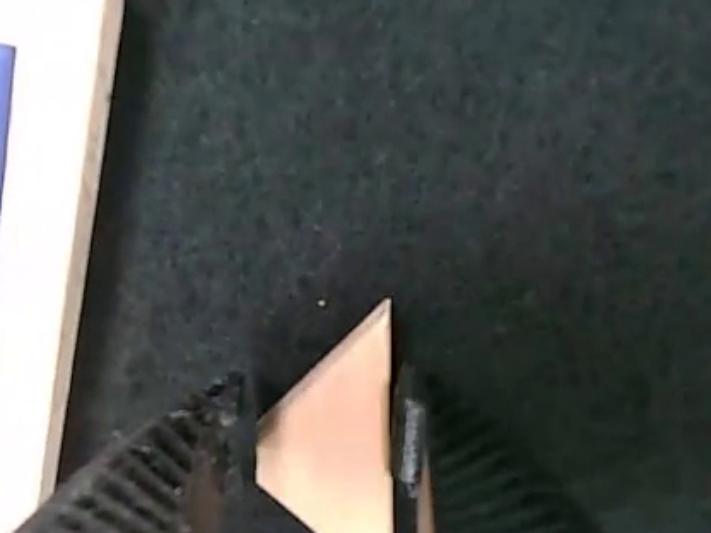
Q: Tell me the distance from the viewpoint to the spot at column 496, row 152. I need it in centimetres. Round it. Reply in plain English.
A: The estimated depth of the spot at column 496, row 152 from the camera is 12 cm.
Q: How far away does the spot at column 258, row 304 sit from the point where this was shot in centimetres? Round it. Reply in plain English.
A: The distance from the camera to the spot at column 258, row 304 is 13 cm.
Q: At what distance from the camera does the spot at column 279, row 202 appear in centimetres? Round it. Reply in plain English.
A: The distance from the camera to the spot at column 279, row 202 comes out to 12 cm.
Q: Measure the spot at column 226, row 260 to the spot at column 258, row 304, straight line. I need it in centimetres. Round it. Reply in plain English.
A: In the real scene, the spot at column 226, row 260 and the spot at column 258, row 304 are separated by 1 cm, point to point.
